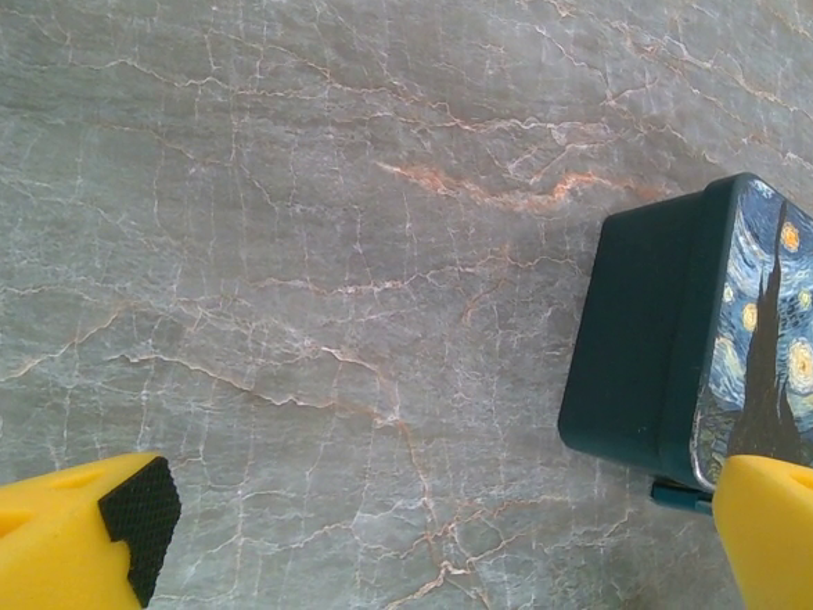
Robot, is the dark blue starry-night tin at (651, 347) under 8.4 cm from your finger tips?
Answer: no
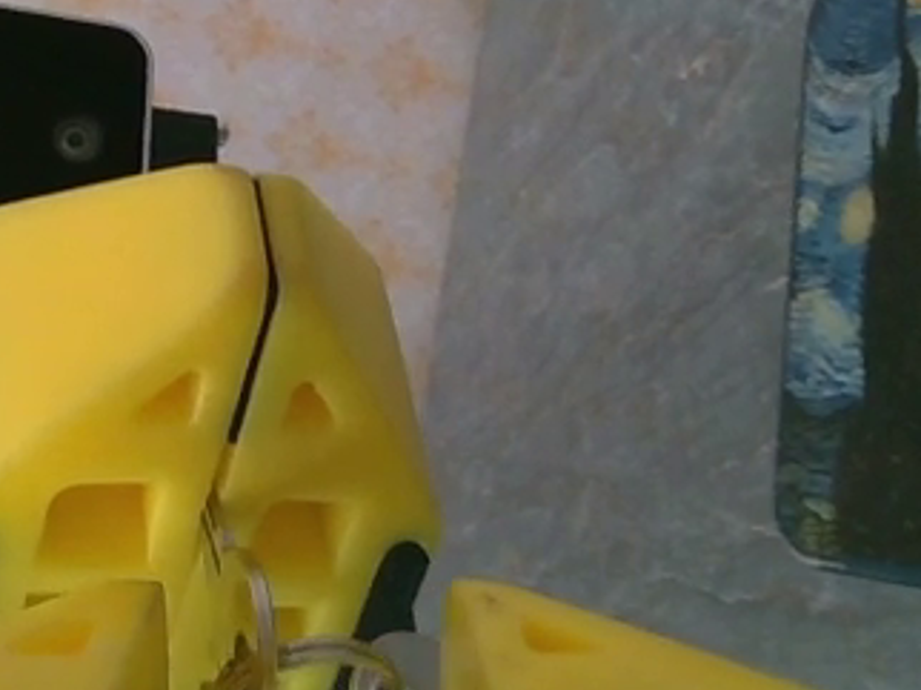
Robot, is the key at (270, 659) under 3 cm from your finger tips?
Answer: yes
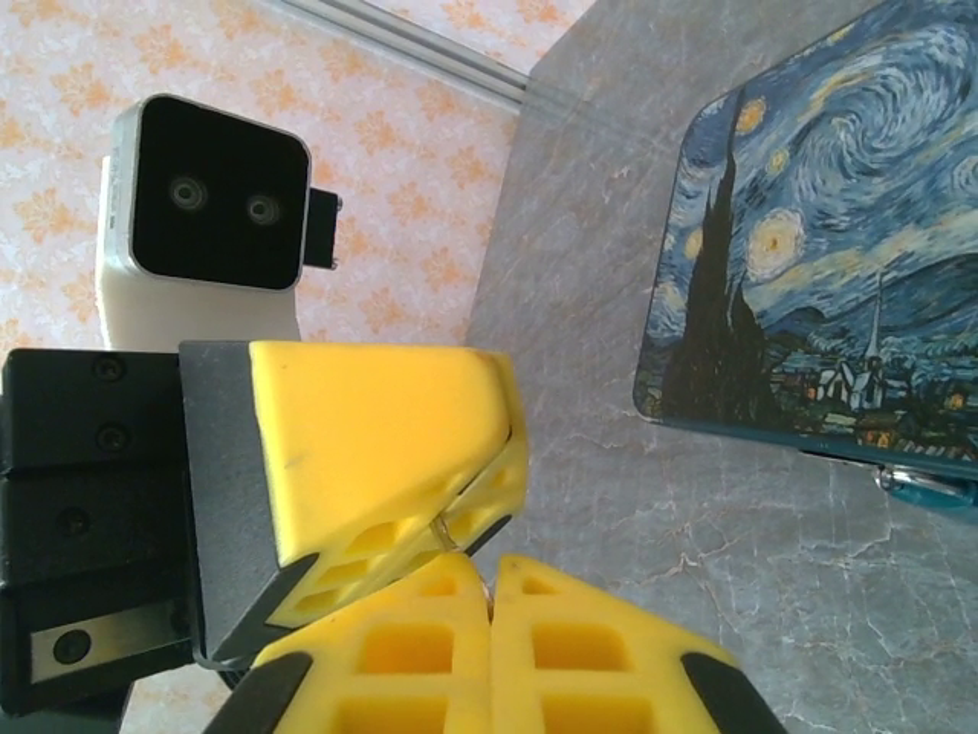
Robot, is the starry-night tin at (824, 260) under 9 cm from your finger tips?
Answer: no
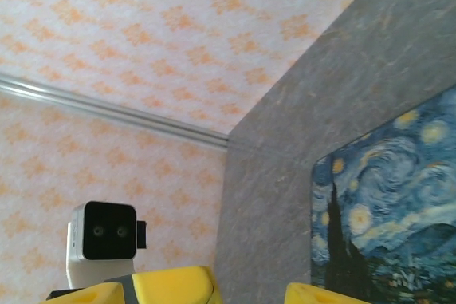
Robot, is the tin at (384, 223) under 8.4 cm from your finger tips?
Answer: no
